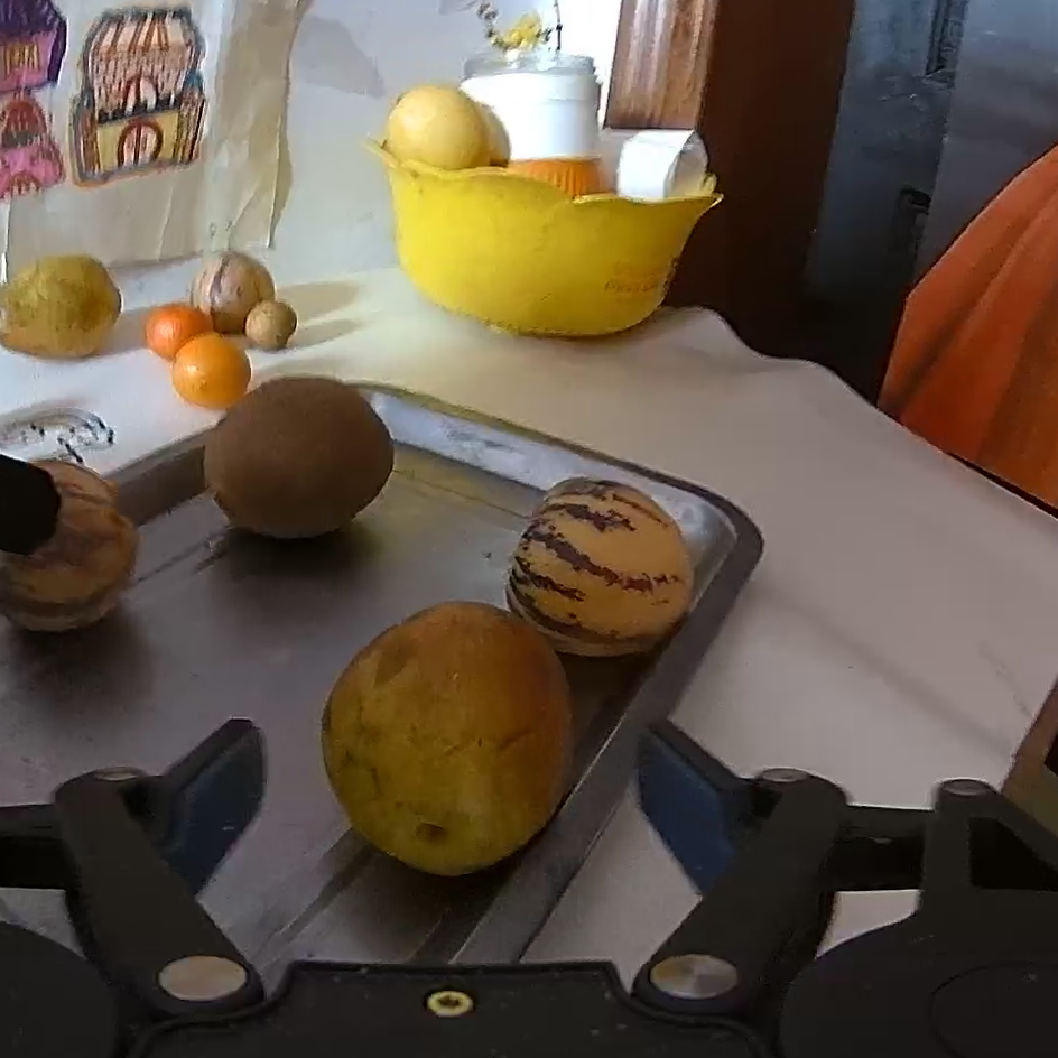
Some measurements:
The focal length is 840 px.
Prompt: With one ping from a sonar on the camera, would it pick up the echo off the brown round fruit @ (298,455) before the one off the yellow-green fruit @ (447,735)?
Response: No

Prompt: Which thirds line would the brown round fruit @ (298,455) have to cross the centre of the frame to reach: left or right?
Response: Right

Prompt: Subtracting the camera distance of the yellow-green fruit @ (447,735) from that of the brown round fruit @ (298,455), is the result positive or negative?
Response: Positive

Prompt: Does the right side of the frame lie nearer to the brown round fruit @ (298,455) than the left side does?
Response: No

